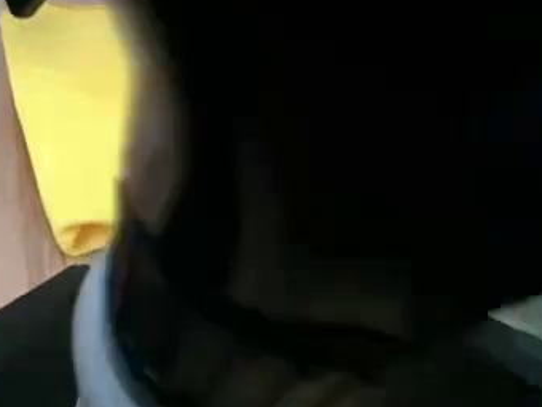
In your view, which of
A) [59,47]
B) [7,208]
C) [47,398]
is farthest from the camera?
[59,47]

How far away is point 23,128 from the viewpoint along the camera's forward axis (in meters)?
0.30

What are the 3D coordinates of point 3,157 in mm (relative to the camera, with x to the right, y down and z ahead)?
(-157, -27, 281)

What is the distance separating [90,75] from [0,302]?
166 millimetres

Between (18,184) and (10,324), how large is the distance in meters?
0.23

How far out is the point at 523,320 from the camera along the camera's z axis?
316mm

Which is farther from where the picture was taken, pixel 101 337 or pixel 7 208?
pixel 7 208

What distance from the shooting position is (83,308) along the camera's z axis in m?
0.09

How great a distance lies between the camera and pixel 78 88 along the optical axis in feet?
1.04

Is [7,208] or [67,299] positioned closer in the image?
[67,299]

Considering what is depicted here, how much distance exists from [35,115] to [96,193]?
6.9 cm

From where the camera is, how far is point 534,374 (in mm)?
68

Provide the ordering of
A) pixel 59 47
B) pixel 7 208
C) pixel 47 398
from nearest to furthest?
pixel 47 398
pixel 7 208
pixel 59 47

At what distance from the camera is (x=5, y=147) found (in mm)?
285

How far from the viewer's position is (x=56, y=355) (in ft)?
0.25

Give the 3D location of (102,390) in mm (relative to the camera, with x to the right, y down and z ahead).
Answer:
(-29, 32, 85)

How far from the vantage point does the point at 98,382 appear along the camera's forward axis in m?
0.09

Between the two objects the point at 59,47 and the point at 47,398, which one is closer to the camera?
the point at 47,398

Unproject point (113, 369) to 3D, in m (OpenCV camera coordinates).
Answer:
(-0.027, 0.029, 0.085)

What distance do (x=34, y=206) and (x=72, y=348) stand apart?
0.686 feet

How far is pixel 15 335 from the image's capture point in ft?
0.22
